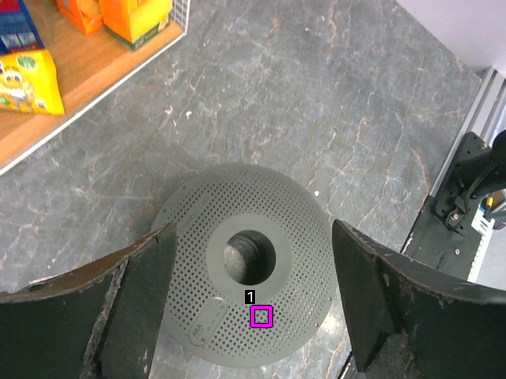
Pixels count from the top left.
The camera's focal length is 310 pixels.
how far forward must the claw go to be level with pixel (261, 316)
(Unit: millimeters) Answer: 17
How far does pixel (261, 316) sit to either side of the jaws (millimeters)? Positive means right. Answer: 6
